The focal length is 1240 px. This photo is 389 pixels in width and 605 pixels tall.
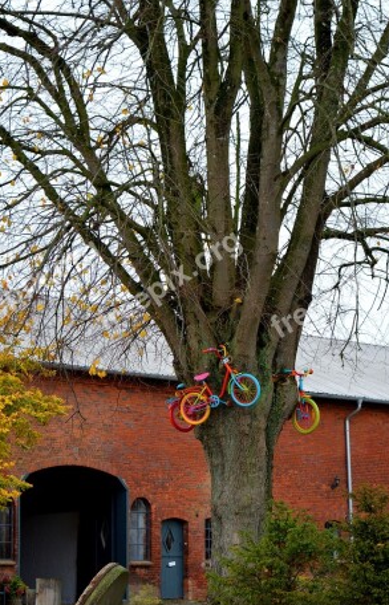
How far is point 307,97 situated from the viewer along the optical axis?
40.7 ft

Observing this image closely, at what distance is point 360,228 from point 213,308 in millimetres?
1902

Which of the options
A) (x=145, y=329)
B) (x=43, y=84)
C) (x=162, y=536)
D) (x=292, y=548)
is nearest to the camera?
(x=292, y=548)

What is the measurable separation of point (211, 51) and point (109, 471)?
19.7m

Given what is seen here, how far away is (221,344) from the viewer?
1326cm

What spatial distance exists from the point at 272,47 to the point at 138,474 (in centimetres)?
2040

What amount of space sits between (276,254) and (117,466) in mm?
19381

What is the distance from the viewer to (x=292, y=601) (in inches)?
397

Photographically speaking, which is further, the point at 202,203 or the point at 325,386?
the point at 325,386

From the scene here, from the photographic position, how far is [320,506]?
35.0 meters

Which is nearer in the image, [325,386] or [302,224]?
[302,224]

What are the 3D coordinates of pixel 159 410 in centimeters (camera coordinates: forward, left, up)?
(3223, 90, -281)

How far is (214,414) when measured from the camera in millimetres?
13059

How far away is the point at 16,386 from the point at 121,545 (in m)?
9.23

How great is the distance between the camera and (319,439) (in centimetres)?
3497

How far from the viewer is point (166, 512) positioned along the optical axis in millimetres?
32380

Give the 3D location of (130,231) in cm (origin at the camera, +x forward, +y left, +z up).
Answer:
(1305, 67, 74)

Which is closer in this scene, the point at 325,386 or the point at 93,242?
the point at 93,242

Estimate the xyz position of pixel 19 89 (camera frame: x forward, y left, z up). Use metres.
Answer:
(13.42, 1.88, 2.28)

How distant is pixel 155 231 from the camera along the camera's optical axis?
41.7 feet

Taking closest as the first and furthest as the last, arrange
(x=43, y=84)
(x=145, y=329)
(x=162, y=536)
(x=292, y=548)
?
(x=292, y=548) < (x=43, y=84) < (x=145, y=329) < (x=162, y=536)

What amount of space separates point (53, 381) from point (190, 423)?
1631cm

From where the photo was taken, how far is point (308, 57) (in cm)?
1267
